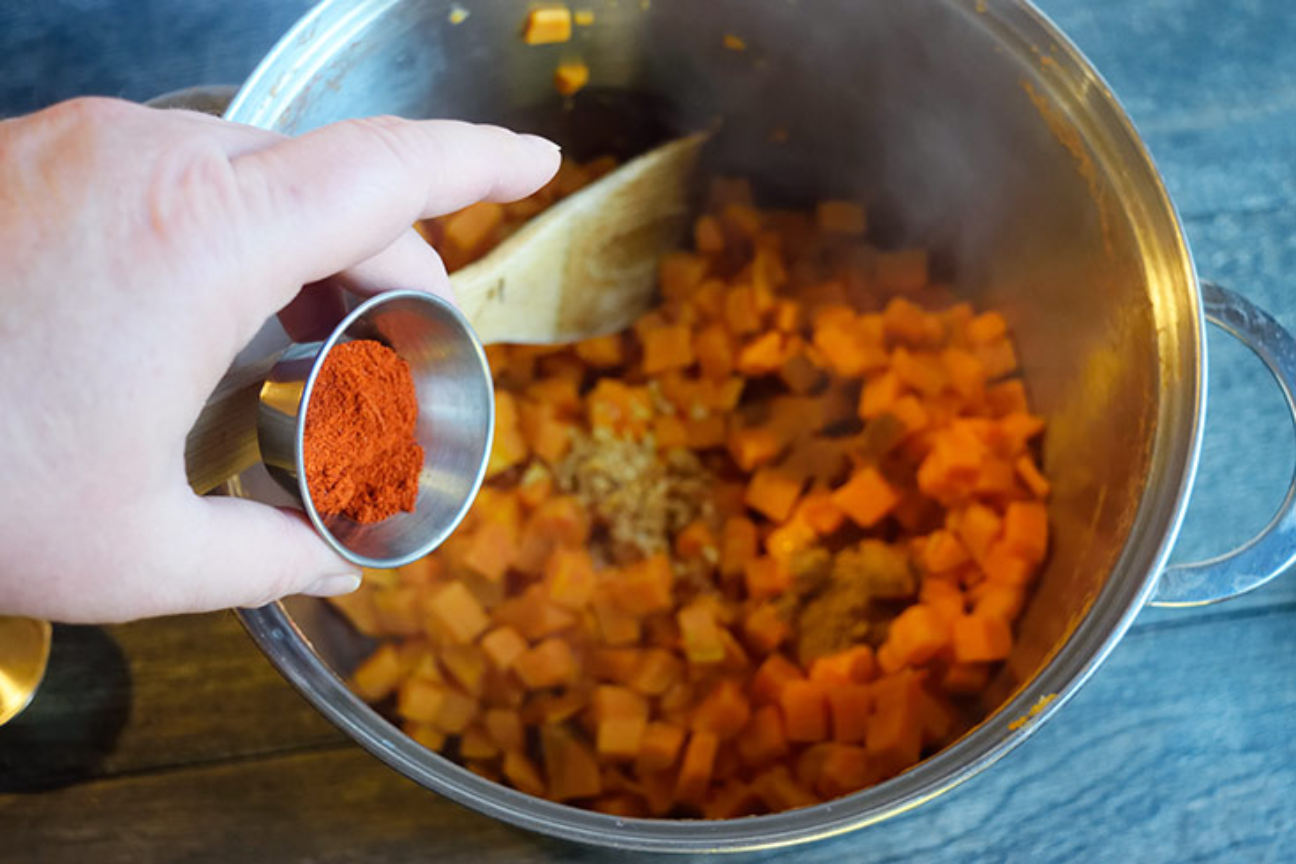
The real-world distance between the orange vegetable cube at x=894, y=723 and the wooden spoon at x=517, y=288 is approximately 0.16 meters.
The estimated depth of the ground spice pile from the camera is 0.30 meters.
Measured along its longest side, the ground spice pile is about 0.04 meters.
